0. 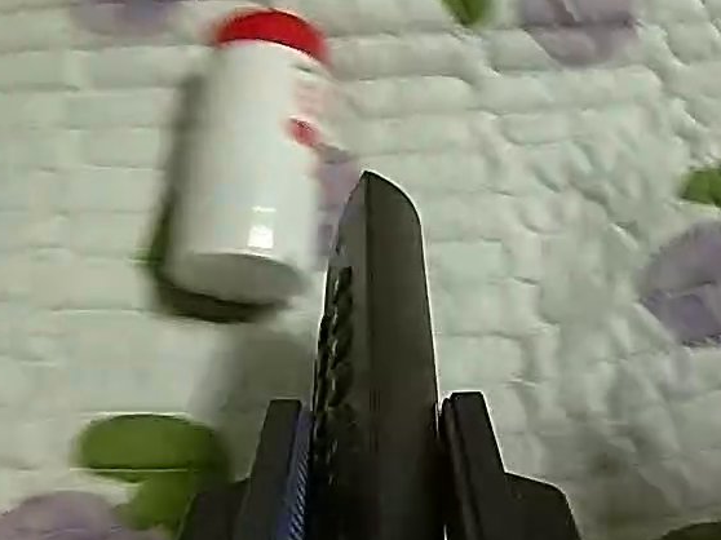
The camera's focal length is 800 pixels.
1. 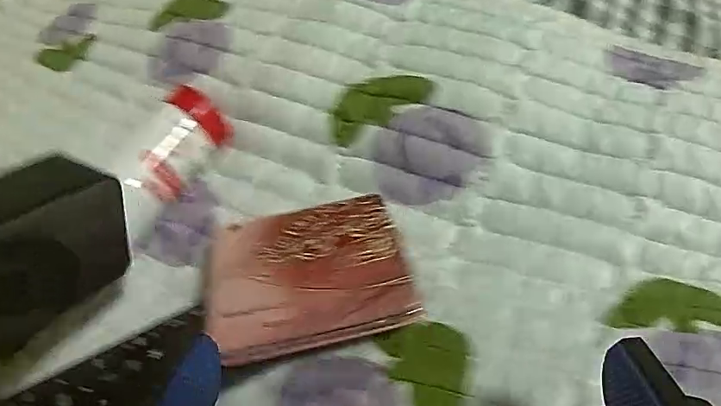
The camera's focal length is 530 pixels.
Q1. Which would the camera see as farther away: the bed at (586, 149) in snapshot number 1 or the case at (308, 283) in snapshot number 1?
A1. Farther: the bed

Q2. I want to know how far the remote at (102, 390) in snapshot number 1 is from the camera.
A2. 14.9 cm or so.

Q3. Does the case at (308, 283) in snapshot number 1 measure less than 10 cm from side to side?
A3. yes

